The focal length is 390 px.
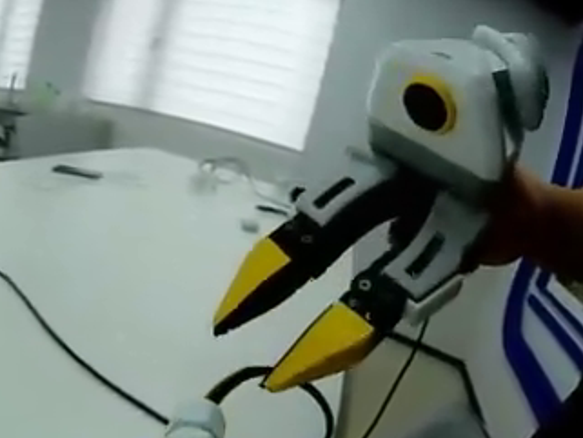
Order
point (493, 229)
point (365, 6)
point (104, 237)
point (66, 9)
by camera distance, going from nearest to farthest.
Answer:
point (493, 229), point (104, 237), point (365, 6), point (66, 9)

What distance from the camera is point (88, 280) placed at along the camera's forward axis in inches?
21.96

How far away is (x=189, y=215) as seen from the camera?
107.1cm

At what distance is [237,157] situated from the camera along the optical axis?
2555mm

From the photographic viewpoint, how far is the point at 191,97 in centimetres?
256.2

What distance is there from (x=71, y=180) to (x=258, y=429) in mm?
1008

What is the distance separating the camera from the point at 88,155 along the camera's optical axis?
1487mm

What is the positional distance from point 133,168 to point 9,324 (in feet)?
3.842

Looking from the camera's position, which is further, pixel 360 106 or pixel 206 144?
pixel 206 144

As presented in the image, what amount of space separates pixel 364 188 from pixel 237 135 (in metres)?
2.430

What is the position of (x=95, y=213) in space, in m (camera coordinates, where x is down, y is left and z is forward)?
(-0.024, 0.475, 0.855)

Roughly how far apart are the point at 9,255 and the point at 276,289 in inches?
23.58

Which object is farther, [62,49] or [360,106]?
[62,49]

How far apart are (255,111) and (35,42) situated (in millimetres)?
2190

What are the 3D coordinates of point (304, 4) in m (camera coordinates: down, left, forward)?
(-1.432, -0.176, 2.307)

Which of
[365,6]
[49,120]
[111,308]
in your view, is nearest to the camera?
[111,308]

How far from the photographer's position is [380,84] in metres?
0.179

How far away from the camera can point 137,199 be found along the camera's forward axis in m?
1.076

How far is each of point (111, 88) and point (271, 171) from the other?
55.95 inches

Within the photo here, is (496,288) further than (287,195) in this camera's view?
Yes

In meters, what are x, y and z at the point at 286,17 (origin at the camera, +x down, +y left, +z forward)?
(-1.352, -0.047, 2.346)

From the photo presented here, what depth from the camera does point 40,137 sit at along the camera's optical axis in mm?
1484

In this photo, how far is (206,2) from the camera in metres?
2.412
